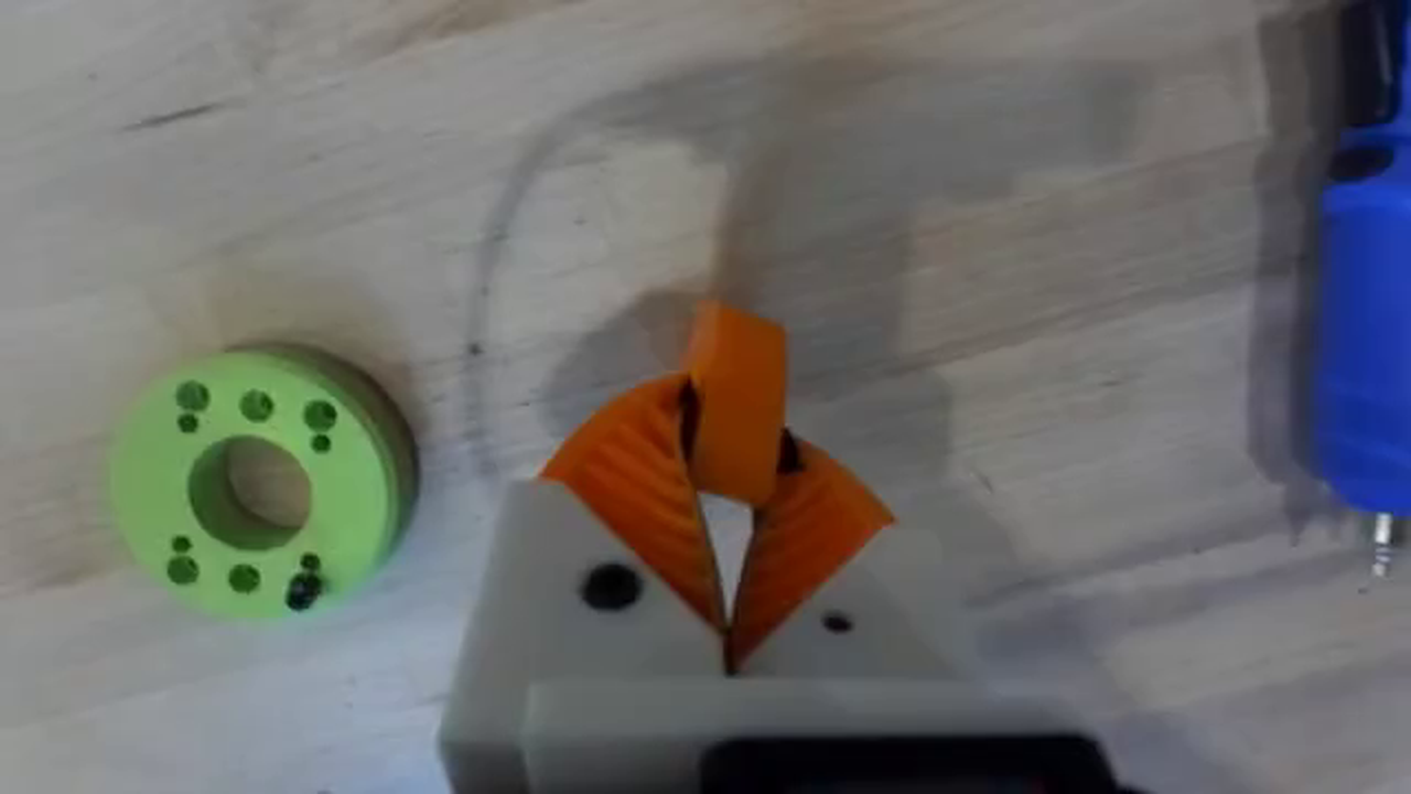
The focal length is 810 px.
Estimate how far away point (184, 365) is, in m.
0.259
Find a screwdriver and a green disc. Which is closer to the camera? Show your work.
Screwdriver: pixel (1363, 285), depth: about 23.2 cm
Green disc: pixel (243, 565), depth: about 25.7 cm
Depths: 23.2 < 25.7
Answer: screwdriver
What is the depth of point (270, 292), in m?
0.256
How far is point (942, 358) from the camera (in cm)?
26.5
